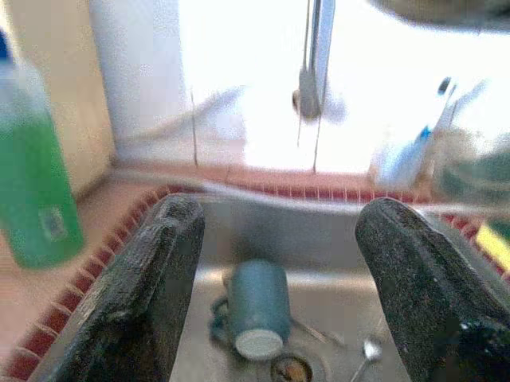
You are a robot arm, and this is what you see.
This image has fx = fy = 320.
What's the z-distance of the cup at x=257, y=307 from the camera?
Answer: Approximately 37.3cm.
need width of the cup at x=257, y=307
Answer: Approximately 9.1cm.
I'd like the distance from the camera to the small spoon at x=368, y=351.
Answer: Approximately 39.9cm.
